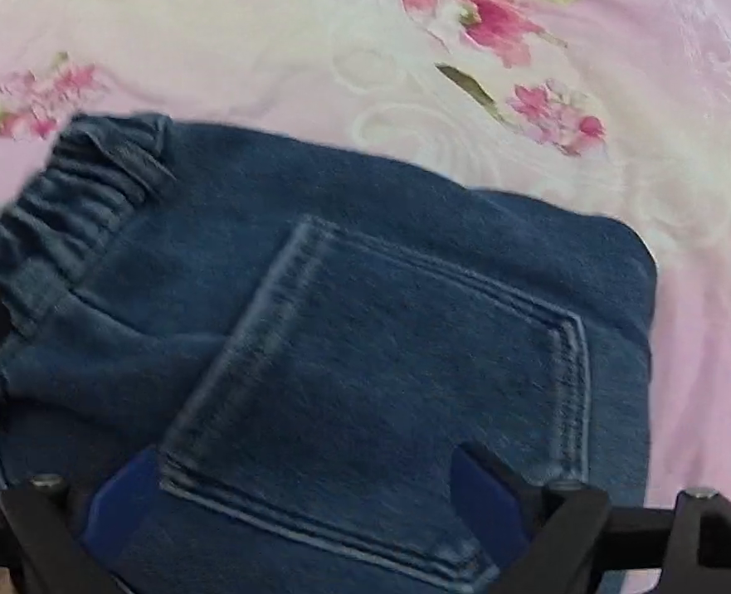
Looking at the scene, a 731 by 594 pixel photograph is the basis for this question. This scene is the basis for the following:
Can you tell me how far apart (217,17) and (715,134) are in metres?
0.360

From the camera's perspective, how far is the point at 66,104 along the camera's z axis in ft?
1.238

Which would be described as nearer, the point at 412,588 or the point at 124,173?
the point at 412,588

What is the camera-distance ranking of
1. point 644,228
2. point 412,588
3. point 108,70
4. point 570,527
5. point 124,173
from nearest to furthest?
point 570,527
point 412,588
point 124,173
point 644,228
point 108,70

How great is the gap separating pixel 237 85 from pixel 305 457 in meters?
0.258

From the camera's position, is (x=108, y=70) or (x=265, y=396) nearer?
(x=265, y=396)

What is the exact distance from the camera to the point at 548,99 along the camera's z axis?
37.4cm

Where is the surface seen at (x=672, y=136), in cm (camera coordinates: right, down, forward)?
(20.0, -10.3, 35.8)

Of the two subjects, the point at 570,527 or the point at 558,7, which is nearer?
the point at 570,527

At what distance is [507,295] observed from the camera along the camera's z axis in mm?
247

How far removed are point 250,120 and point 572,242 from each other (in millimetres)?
208

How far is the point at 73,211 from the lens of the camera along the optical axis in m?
0.244

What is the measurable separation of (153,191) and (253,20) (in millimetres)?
221

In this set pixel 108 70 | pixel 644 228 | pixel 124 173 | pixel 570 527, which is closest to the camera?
pixel 570 527

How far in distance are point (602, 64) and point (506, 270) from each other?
234 millimetres

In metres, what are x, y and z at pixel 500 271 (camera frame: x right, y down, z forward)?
(0.055, -0.010, 0.249)

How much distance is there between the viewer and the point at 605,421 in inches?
9.35

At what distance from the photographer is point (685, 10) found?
1.399 ft

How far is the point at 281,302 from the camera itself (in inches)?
9.21

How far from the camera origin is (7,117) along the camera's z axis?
37.2cm

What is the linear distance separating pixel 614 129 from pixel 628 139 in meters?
0.011

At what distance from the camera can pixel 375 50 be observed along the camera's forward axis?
39.3 cm

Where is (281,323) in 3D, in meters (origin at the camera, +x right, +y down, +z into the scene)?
(-0.031, 0.010, 0.231)
